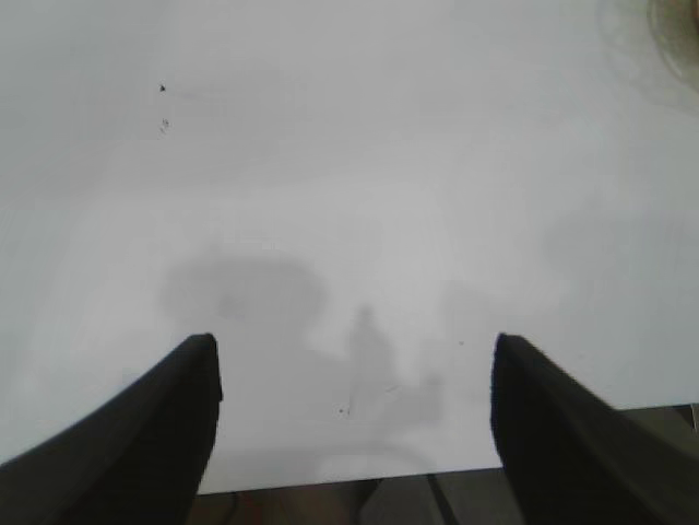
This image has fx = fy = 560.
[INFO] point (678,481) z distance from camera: 73 millimetres
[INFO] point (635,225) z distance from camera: 314 millimetres
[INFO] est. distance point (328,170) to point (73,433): 245 millimetres
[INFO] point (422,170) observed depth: 314 millimetres
